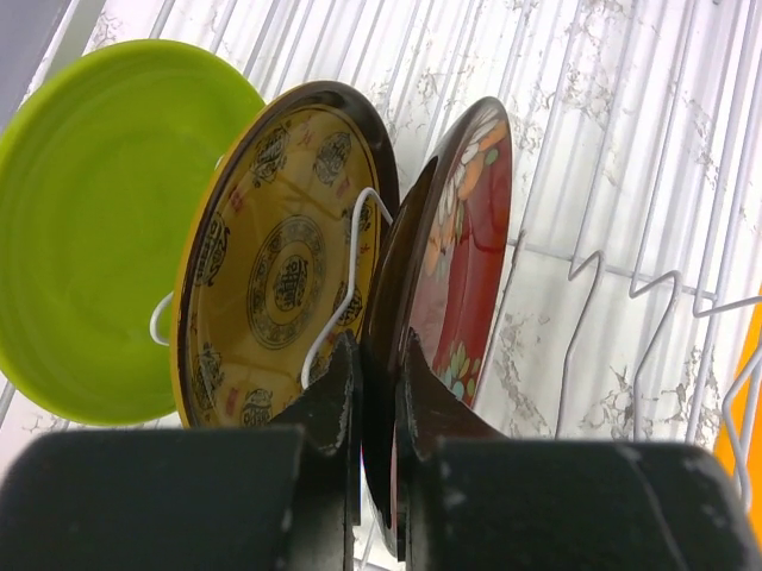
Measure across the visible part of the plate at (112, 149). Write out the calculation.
Physical span ≈ 13.4 cm
Opposite edges: (47, 408), (156, 40)
Apparent span = √((156 − 47)² + (408 − 40)²) = 384 px
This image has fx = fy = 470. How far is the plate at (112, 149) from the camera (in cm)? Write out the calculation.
Depth = focal length × physical span ÷ apparent span = 470 × 13.4 ÷ 384 = 16.4 cm
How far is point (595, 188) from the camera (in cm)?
26.5
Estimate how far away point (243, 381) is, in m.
0.16
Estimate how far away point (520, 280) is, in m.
0.26
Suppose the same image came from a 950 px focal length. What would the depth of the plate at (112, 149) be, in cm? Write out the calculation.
Depth = focal length × physical span ÷ apparent span = 950 × 13.4 ÷ 384 = 33.2 cm
